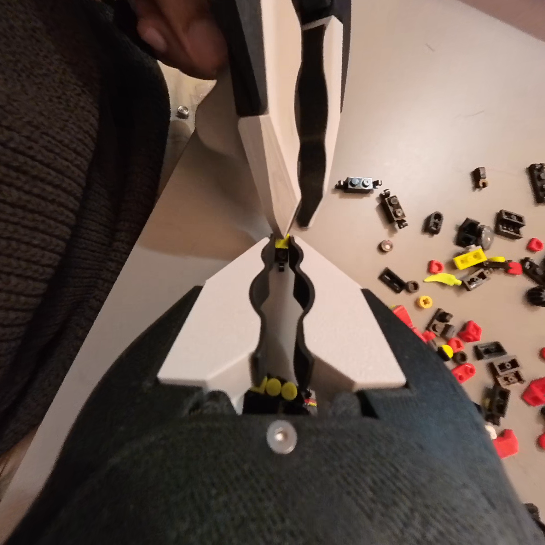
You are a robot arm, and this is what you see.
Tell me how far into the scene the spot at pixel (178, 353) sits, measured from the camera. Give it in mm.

73 mm

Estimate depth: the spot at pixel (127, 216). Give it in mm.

162 mm

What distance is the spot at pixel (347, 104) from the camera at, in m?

0.171 m

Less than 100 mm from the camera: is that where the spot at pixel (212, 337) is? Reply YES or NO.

YES

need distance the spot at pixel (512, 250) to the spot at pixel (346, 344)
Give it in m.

0.169 m

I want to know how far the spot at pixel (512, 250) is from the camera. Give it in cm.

16.2 cm

